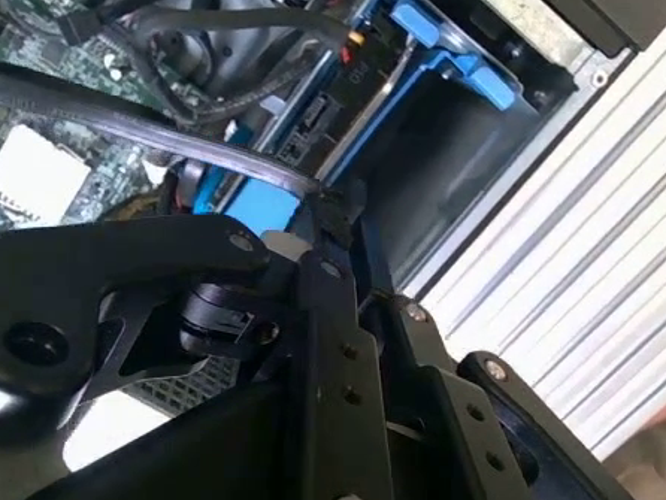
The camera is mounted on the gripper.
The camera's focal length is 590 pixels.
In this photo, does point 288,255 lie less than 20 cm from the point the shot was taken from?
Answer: yes
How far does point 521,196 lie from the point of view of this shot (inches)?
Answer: 14.7
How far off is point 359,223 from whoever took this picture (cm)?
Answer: 15.3
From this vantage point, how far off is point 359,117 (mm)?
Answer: 200
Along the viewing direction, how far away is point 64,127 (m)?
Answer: 0.321
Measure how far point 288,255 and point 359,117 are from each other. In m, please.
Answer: 0.091
